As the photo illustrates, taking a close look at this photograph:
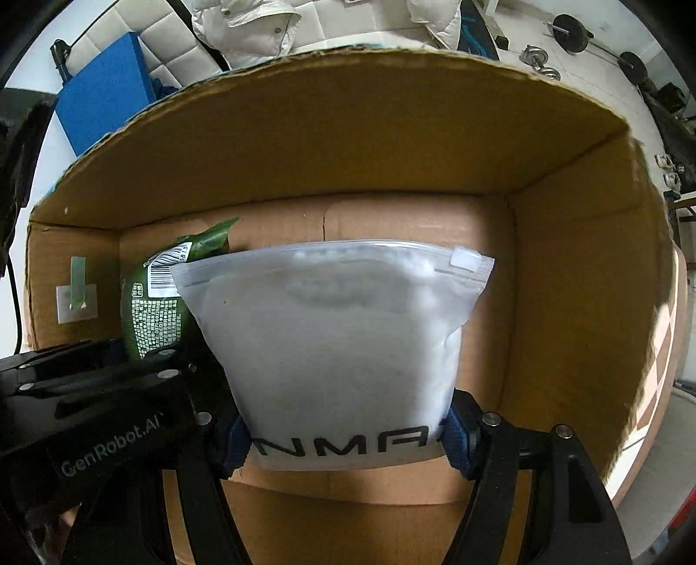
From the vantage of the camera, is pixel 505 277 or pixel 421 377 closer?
pixel 421 377

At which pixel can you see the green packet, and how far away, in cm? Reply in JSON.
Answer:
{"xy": [152, 313], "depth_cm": 10.4}

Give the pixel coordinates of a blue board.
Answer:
(104, 95)

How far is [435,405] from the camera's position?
0.081 meters

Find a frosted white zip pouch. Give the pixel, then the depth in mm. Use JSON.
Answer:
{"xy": [335, 347], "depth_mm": 78}

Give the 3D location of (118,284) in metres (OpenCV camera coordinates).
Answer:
(-0.200, -0.009, 0.171)

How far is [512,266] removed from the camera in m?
0.139

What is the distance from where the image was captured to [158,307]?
10.4 centimetres

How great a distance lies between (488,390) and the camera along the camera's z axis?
5.85 inches

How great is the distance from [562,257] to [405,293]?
88mm

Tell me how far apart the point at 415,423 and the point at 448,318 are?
3.8cm

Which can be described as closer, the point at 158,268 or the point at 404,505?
the point at 158,268

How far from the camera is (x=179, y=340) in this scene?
10.7 cm

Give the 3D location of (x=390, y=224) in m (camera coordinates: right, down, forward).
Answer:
(0.024, -0.039, 0.144)

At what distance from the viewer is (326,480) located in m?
0.173

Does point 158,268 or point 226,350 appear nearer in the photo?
point 226,350

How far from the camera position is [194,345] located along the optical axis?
0.110 m

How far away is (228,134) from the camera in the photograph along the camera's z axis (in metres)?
0.074

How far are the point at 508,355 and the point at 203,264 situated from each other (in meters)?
0.171
